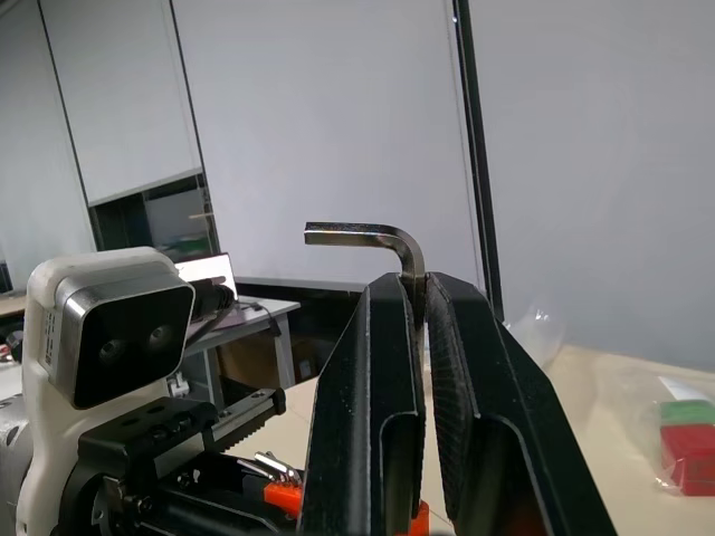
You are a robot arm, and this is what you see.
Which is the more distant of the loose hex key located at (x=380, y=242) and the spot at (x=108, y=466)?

the spot at (x=108, y=466)

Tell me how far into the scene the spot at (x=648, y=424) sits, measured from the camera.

around 441 millimeters

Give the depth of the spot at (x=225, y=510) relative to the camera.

around 119 millimeters

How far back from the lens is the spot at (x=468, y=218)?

around 1036 millimeters

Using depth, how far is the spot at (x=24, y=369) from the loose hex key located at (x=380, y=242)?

around 117 millimeters

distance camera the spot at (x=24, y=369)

around 132 millimeters

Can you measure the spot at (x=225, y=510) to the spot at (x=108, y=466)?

around 36 millimeters

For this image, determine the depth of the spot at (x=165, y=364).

around 147 millimeters

